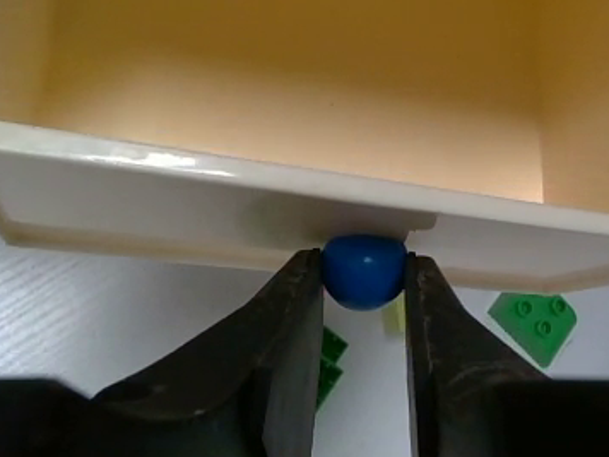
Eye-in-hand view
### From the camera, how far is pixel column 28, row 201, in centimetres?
Pixel column 28, row 201 sits about 12.9 cm away.

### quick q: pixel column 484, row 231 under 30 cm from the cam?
yes

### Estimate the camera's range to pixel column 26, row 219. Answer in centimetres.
14.4 cm or so.

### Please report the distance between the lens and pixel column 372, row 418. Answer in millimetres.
About 344 mm.

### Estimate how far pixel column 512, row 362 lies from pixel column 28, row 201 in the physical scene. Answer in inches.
The distance is about 3.6 in.

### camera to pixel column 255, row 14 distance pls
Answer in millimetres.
195 mm from the camera.

